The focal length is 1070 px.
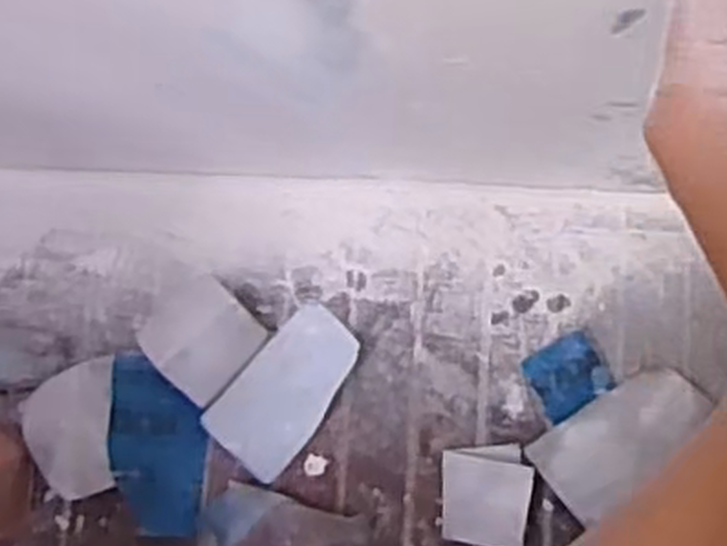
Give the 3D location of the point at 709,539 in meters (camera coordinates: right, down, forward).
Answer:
(0.089, 0.068, 0.277)

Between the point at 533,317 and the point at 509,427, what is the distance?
0.220 feet

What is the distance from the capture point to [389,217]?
2.146 ft

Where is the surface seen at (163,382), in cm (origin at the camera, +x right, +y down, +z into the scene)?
(-11.4, 6.2, 61.7)

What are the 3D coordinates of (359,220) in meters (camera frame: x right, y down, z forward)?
(-0.002, -0.032, 0.653)

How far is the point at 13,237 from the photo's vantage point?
0.65 meters

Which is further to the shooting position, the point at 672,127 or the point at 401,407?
the point at 401,407

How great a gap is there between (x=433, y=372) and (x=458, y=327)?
0.104ft

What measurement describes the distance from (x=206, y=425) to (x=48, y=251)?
14.4cm

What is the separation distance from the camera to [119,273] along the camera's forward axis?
2.138 ft

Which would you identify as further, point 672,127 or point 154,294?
point 154,294

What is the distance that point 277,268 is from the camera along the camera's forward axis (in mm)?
654

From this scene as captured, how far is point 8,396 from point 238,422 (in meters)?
0.14

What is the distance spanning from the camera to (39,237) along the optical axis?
0.65m

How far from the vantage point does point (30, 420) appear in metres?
0.62

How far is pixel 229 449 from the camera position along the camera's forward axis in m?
0.63

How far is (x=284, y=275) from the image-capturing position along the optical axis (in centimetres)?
65.2

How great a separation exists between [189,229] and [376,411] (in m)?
0.16

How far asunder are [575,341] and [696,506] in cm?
36.4

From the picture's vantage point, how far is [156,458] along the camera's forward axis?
2.014 feet

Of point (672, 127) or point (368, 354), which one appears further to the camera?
point (368, 354)
